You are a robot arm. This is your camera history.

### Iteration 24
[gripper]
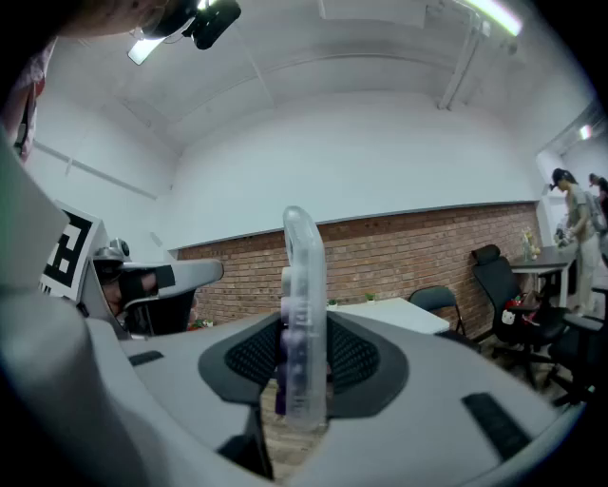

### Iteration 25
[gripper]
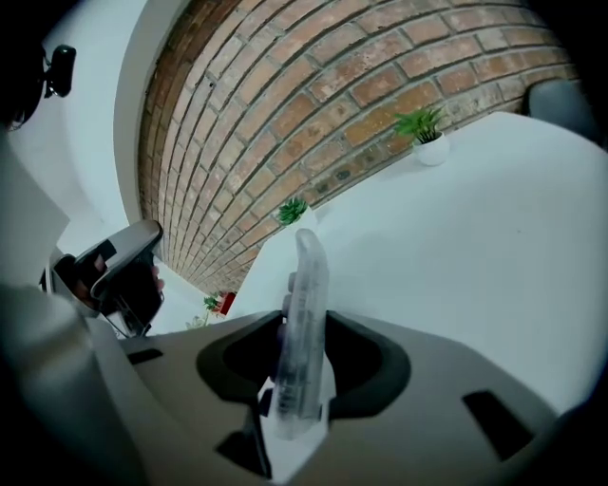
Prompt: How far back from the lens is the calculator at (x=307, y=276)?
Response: About 94 mm from the camera.

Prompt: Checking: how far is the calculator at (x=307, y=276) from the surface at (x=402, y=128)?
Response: roughly 253 mm

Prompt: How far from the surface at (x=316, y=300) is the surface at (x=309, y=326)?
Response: Roughly 17 mm.

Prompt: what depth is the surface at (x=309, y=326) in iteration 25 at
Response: The camera is 81 mm from the surface at (x=309, y=326) in iteration 25.

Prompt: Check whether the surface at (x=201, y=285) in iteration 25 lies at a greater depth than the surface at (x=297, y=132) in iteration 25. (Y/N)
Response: Y.

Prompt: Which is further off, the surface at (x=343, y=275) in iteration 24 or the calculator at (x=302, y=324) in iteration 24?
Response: The farther one is the surface at (x=343, y=275) in iteration 24.

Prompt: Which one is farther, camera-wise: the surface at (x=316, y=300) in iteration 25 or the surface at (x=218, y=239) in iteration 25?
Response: That's the surface at (x=218, y=239) in iteration 25.

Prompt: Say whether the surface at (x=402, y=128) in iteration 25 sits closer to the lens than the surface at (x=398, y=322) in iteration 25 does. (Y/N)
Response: N.

